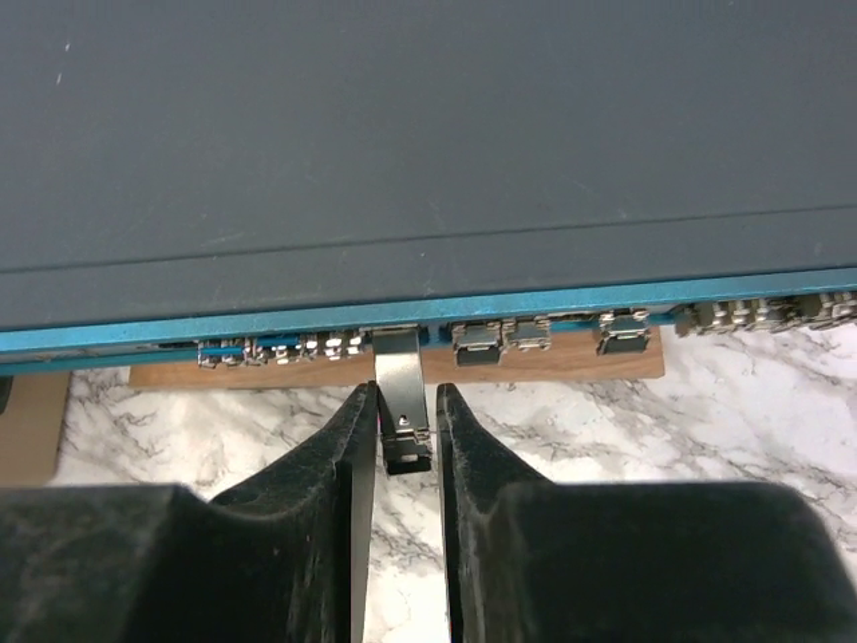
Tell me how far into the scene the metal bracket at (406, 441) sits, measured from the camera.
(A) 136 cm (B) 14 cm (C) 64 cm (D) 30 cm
B
